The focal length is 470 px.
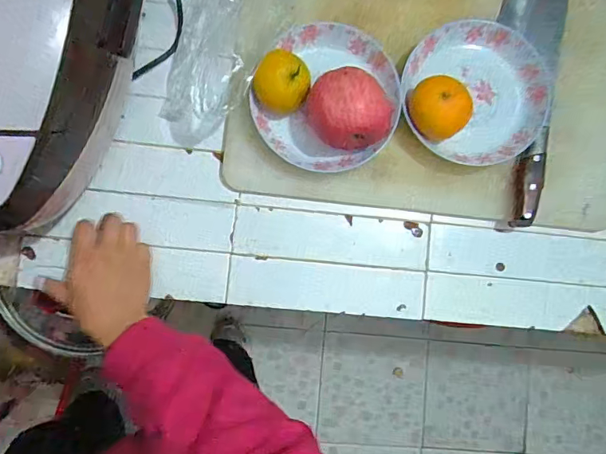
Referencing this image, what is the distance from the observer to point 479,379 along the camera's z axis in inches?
48.52

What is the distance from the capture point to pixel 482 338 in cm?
123.4

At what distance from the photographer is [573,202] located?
58.0 cm

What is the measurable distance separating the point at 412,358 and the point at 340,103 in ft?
3.004

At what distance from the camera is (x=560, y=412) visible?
1181 mm

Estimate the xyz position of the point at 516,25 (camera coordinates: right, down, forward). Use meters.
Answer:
(0.259, -0.245, 0.571)

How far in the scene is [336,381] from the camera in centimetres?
121.6

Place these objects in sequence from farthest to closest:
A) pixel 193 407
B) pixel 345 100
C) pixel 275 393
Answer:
1. pixel 275 393
2. pixel 345 100
3. pixel 193 407

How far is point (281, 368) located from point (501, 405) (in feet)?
1.918

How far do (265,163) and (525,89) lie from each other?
0.314 m

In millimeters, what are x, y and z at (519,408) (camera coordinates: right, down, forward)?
(562, 473, 1220)

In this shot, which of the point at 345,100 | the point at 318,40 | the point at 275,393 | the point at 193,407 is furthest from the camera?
the point at 275,393

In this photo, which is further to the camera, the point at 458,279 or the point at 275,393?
the point at 275,393

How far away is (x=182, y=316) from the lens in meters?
1.258

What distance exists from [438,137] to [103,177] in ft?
1.294

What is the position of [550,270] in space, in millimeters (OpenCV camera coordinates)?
(299, 53, 568)

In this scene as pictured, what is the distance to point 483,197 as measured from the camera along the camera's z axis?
0.567 m

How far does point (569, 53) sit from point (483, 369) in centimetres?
88.1

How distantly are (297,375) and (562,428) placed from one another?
2.261 feet

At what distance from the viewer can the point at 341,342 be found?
3.981 feet

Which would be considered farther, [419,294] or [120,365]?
[419,294]

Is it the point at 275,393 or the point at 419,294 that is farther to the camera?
the point at 275,393

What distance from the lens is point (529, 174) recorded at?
549mm
